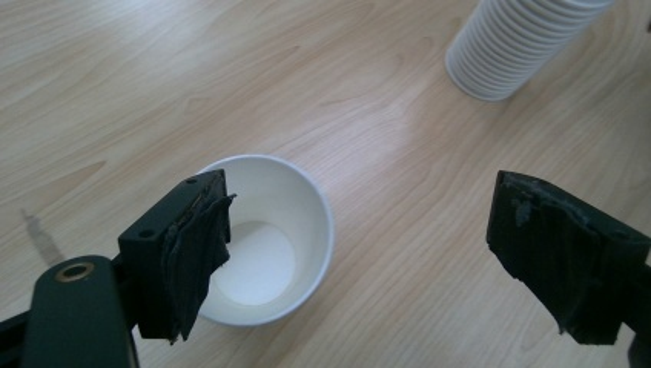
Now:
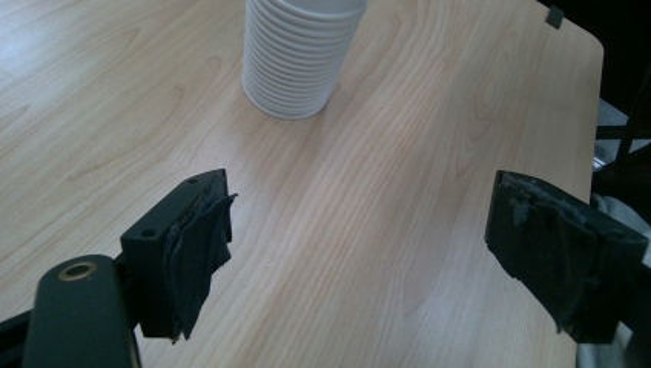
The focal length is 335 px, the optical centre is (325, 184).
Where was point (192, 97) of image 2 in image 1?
[409, 65]
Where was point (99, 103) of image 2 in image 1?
[343, 54]
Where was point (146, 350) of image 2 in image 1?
[362, 240]
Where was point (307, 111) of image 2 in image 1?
[501, 97]
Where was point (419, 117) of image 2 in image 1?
[600, 127]
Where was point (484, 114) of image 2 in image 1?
out of view
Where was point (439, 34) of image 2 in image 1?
[633, 55]
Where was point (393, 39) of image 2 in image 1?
[584, 51]
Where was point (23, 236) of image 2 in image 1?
[291, 136]
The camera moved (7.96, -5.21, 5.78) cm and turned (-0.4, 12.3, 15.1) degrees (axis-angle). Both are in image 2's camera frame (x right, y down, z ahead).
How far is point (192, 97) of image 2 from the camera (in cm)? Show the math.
Match in image 1: (409, 65)
Lens distortion: small
Corrected for the turn = (409, 65) rotated by (0.4, -12.3, -15.1) degrees = (303, 57)
Parallax in x = 303 - 192 = 111 px
Pixels from centre = 303 - 325 = -22 px
Depth = (focal length · move right - pixels from centre · move ahead) / parallax = (335 · 7.96 - (-22) · 5.78) / 111 = (2666.6 - (-127.16)) / 111 = 2793.76 / 111 = 25.2 cm
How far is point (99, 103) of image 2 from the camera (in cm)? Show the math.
Match in image 1: (343, 54)
Lens distortion: small
Corrected for the turn = (343, 54) rotated by (0.4, -12.3, -15.1) degrees = (235, 58)
Parallax in x = 235 - 99 = 136 px
Pixels from centre = 235 - 325 = -90 px
Depth = (focal length · move right - pixels from centre · move ahead) / parallax = (335 · 7.96 - (-90) · 5.78) / 136 = (2666.6 - (-520.2)) / 136 = 3186.8 / 136 = 23.4 cm
